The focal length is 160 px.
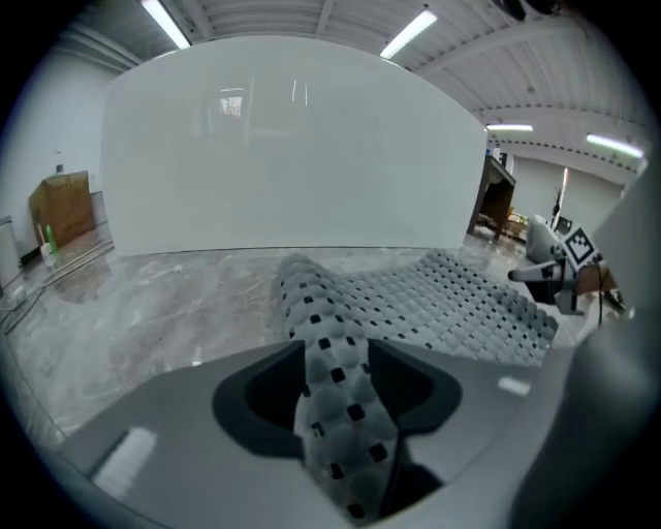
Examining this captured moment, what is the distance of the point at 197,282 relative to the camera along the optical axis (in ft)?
0.787

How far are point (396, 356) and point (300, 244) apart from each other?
379 millimetres

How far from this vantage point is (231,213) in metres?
0.325

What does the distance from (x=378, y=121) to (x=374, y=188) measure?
178 millimetres

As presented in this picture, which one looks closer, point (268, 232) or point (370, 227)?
point (268, 232)

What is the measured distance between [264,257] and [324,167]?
0.257m

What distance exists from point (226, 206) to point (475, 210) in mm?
1708

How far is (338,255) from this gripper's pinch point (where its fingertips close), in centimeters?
30.7

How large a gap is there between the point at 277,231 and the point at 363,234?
0.239 meters

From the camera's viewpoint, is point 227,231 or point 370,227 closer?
point 227,231

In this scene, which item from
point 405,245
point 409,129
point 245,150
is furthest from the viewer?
point 405,245

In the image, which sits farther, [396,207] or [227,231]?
[396,207]

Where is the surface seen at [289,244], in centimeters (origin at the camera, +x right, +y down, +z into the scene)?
(-12.3, -5.0, 40.3)

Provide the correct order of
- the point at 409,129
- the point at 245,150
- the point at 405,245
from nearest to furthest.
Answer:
the point at 245,150 → the point at 409,129 → the point at 405,245

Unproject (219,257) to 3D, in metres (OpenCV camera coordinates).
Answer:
(-0.280, -0.012, 0.325)

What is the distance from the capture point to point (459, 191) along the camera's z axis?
18.42 inches

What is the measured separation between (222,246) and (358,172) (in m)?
0.400

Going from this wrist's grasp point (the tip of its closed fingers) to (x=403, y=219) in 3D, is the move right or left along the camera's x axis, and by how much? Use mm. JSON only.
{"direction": "right", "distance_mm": 205}

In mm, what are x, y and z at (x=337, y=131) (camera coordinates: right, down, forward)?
(3, -307, 300)

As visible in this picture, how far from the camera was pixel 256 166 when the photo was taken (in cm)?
29.4

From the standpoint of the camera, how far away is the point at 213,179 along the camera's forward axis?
0.275 m

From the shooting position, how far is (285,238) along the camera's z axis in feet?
1.287

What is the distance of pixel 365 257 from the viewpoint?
412mm

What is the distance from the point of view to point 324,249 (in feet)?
1.410

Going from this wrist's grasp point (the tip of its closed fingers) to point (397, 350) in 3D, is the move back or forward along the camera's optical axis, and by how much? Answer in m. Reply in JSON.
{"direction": "back", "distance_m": 0.040}

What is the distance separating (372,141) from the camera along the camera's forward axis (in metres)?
0.328

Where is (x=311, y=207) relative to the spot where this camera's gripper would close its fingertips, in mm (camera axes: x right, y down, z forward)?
(-69, -193, 263)
